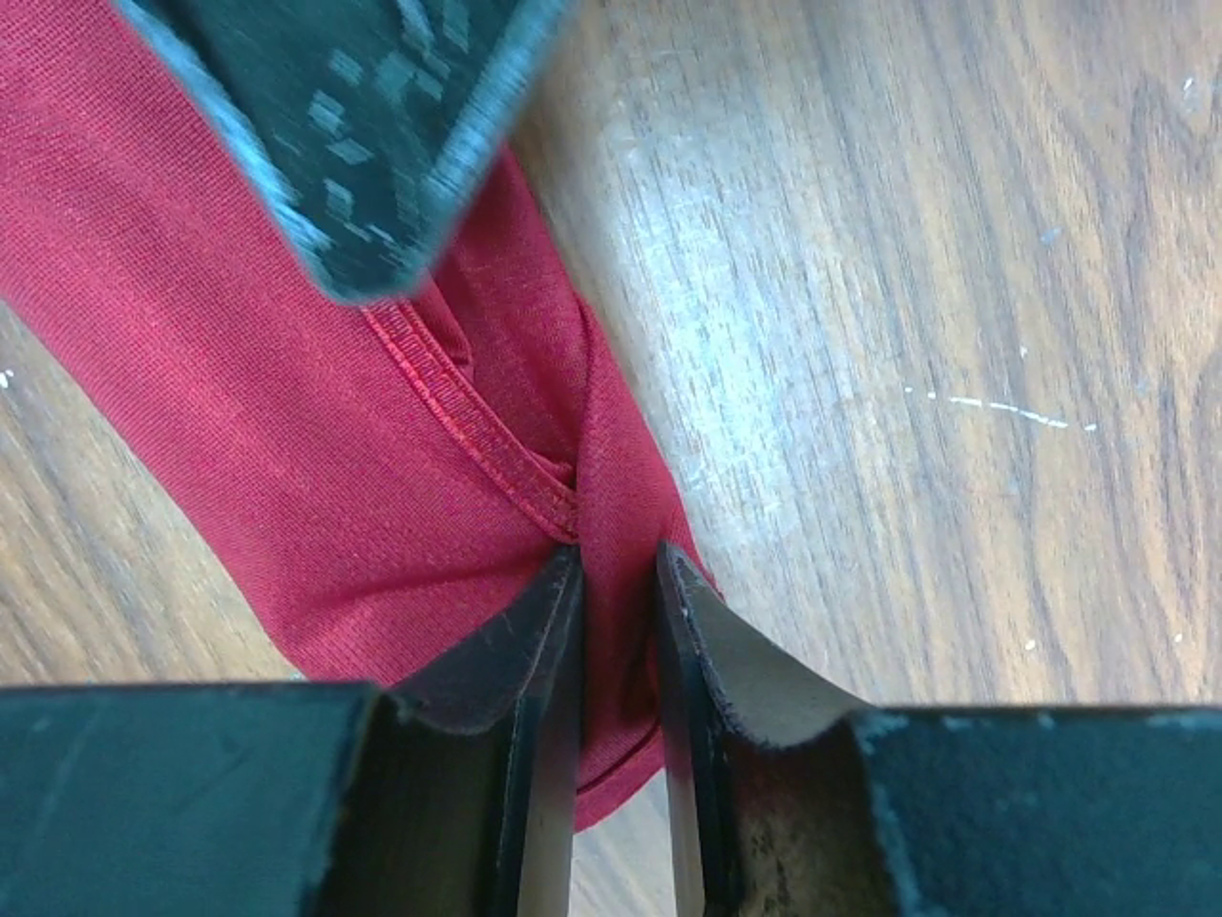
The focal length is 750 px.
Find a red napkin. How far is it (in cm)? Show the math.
Location: (388, 463)
Opposite edges: (181, 507), (542, 221)
Span in the image = √((542 - 181)² + (507 - 221)²) = 461 px
Actual span ≈ 8.4 cm
Depth = focal length · actual span / span in the image = 750 · 8.4 / 461 = 13.7 cm
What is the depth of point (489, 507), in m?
0.135
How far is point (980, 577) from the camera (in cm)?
16.8
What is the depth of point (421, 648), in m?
0.137
